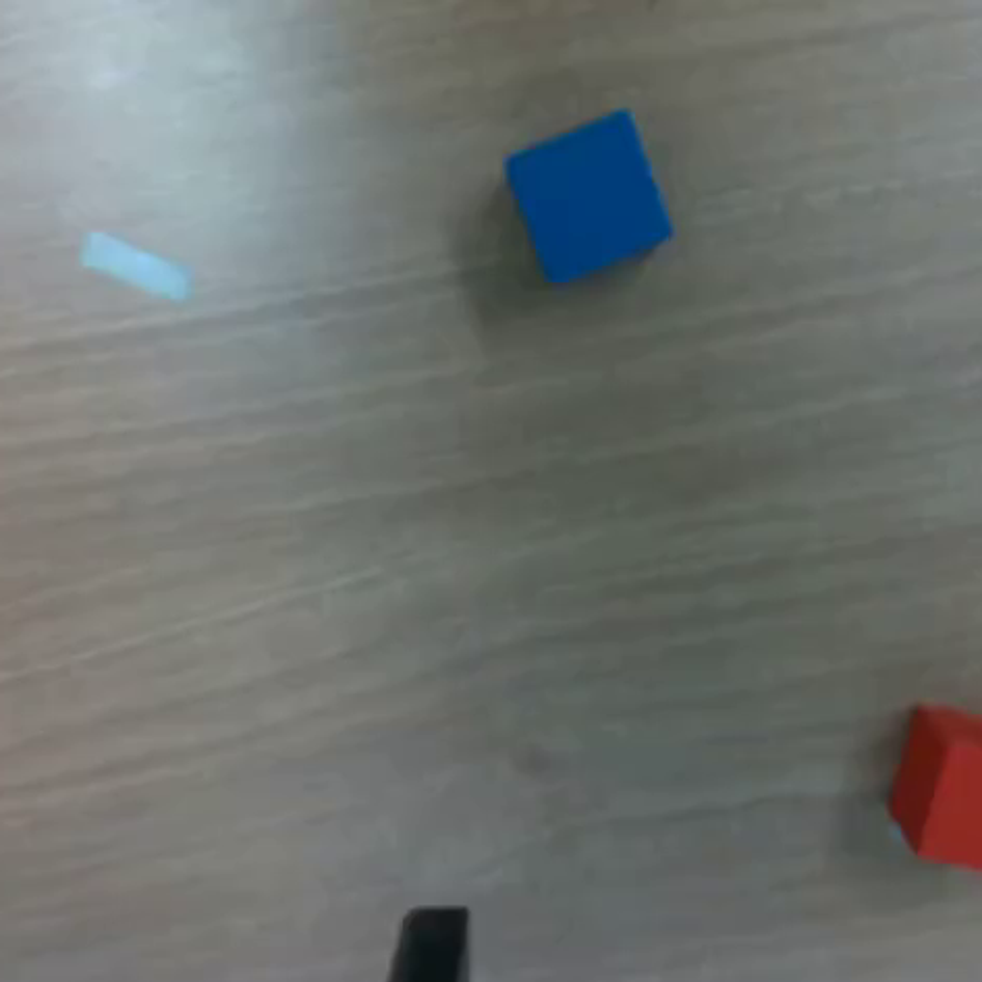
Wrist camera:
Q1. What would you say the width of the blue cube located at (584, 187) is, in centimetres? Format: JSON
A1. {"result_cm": 2.5}

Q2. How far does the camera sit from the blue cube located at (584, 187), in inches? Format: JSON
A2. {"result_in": 9.5}

